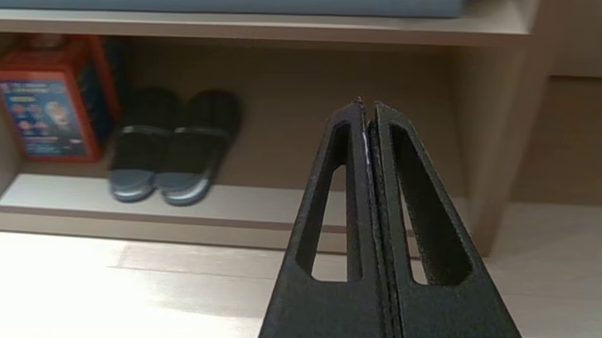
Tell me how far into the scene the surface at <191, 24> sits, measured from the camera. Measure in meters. 0.629 meters.
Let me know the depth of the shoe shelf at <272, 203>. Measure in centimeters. 89.2 centimeters.
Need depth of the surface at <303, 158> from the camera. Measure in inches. 37.4 inches.
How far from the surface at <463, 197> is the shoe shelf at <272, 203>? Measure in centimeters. 31.1 centimeters.
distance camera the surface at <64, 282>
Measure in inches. 34.8 inches.
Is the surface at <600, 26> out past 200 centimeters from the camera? No.
